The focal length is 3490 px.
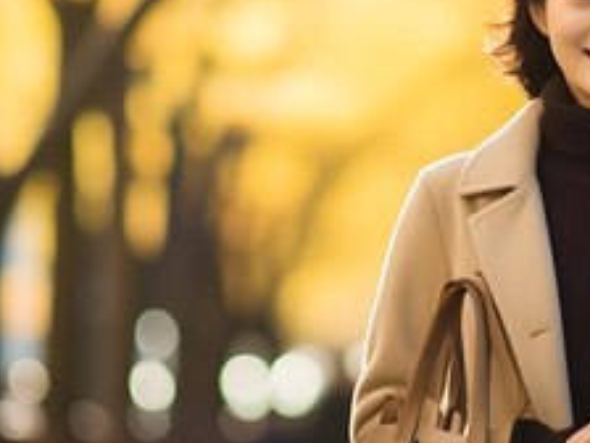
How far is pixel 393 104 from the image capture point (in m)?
45.1

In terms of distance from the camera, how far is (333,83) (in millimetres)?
36755

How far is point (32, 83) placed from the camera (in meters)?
36.2

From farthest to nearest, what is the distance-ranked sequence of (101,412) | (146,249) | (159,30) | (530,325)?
1. (146,249)
2. (159,30)
3. (101,412)
4. (530,325)

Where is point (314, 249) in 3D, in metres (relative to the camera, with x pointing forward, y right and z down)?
(65.55, 0.37, 0.52)

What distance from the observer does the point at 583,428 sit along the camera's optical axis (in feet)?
15.7

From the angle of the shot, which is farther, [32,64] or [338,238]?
[338,238]

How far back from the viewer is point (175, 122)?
106ft

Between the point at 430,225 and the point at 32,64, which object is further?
the point at 32,64

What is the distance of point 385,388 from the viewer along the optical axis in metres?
5.04

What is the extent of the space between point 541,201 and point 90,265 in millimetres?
29200

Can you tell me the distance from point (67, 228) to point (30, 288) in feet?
185

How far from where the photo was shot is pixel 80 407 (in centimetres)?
2279

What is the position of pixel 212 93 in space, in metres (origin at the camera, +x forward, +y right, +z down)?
(35.65, -0.85, -1.30)

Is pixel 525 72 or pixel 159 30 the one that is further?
pixel 159 30

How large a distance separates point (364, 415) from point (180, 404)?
2817cm

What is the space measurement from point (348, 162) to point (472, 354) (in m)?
46.7

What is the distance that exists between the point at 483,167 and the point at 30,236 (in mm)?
69269

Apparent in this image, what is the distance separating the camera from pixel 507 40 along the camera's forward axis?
5243mm

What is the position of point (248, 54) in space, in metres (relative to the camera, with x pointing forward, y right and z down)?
(33.16, -0.44, -1.59)

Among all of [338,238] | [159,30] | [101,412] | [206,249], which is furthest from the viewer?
[338,238]

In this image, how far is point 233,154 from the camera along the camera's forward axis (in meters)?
41.4

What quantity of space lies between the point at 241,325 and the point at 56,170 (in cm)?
3241
